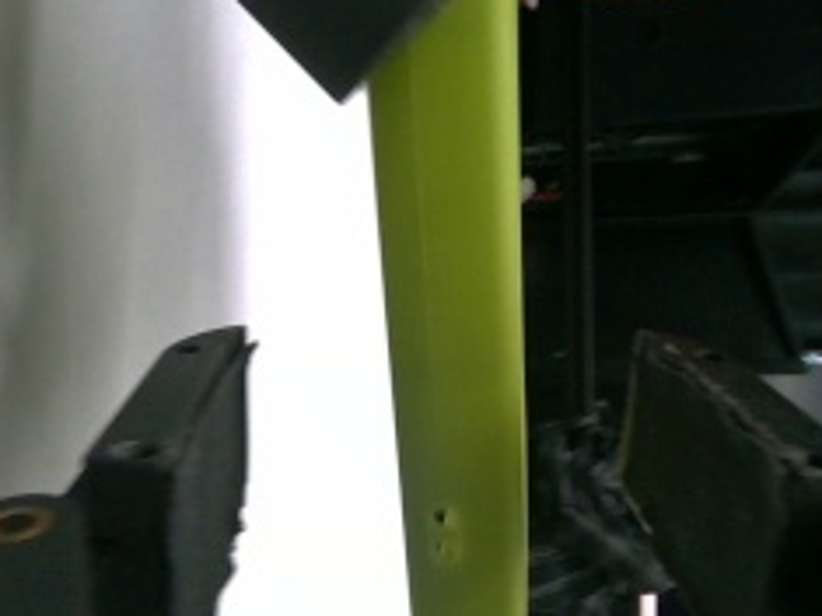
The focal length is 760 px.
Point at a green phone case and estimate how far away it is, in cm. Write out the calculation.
Pixel: (442, 89)
Opposite edges: (390, 310), (519, 307)
Apparent size = sqrt((519 - 390)**2 + (310 - 307)**2) = 129 px
Real size ~ 2.1 cm
Depth = focal length * real size / apparent size = 760 * 2.1 / 129 = 12.4 cm
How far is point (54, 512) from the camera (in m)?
0.062
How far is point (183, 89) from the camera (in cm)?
18.2
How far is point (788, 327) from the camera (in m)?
1.310
